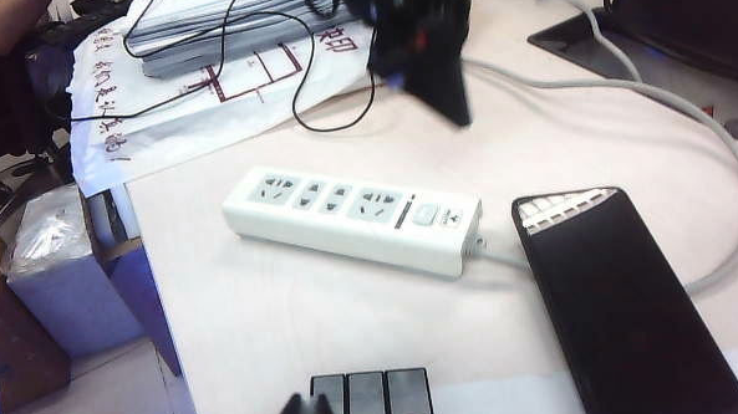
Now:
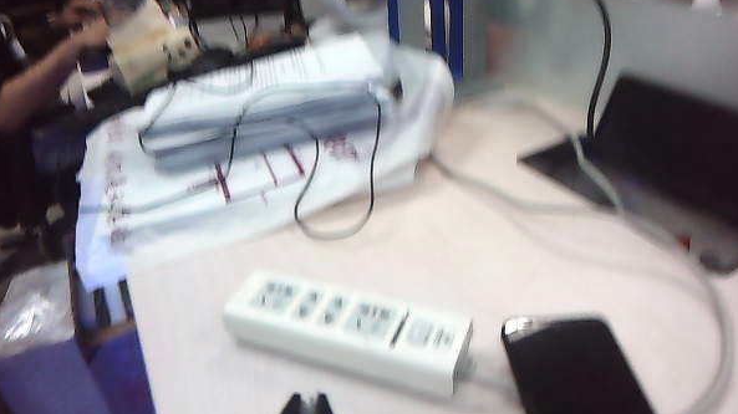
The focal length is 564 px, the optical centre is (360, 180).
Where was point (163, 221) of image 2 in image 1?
[158, 125]
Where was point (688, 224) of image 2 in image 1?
[712, 92]
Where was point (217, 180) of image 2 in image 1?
[209, 81]
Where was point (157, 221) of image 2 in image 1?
[151, 126]
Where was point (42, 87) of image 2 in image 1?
[30, 6]
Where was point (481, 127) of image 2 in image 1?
[488, 9]
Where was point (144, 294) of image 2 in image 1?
[145, 197]
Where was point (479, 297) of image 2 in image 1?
[488, 179]
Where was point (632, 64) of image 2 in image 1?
out of view
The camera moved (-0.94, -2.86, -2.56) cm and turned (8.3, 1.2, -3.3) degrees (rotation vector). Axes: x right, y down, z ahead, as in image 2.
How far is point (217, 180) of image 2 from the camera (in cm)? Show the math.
Same point in image 1: (209, 81)
Lens distortion: small
With the camera's turn undone = (209, 81) rotated by (-8.3, -1.2, 3.3) degrees = (202, 155)
Shift in y = 155 − 180 = -25 px
Pixels from centre = 155 − 180 = -25 px
Depth = (focal length × move down − pixels from centre × move ahead) / shift = (564 × (-2.86) − (-25) × (-2.56)) / (-25) = (-1613.04 − 64) / (-25) = -1677.04 / (-25) = 67.1 cm
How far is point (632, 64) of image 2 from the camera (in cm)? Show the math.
Same point in image 1: out of view, so can't triangulate
Depth ≈ 67.4 cm
